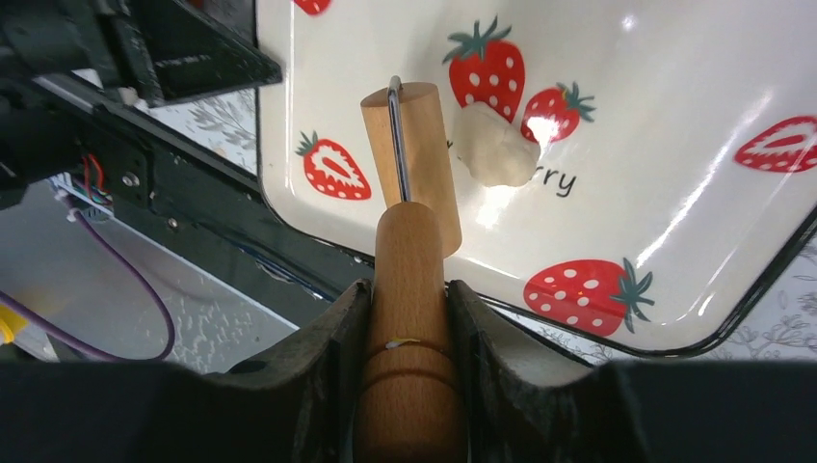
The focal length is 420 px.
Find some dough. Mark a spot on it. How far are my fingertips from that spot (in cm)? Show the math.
Where the fingertips would meet: pixel (410, 287), depth ~ 14.9 cm
Dough: pixel (497, 154), depth ~ 24.6 cm
Forward = object depth - fingertip depth = 24.6 - 14.9 = 9.7 cm
Right of the fingertips ~ 5.1 cm
Down from the fingertips ~ -6.6 cm
Total distance = sqrt(forward**2 + right**2 + down**2) = sqrt(9.7**2 + 5.1**2 + (-6.6)**2) = 12.8 cm
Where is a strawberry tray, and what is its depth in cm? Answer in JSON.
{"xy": [653, 94], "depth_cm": 22.9}
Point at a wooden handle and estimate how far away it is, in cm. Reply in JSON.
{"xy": [409, 415], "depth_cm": 10.2}
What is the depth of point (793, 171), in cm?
22.3
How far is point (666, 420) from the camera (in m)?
0.03
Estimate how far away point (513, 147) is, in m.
0.24
